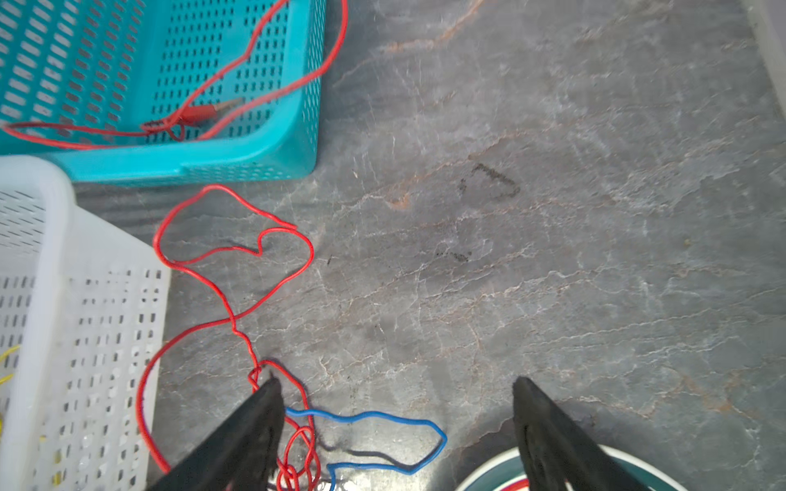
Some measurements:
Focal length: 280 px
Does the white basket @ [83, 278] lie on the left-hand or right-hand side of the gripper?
Left.
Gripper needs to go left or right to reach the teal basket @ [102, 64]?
Left.
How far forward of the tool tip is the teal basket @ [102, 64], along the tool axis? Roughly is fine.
24 cm.
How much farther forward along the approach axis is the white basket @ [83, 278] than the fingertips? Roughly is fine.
7 cm.
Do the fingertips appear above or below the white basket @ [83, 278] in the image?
Below.
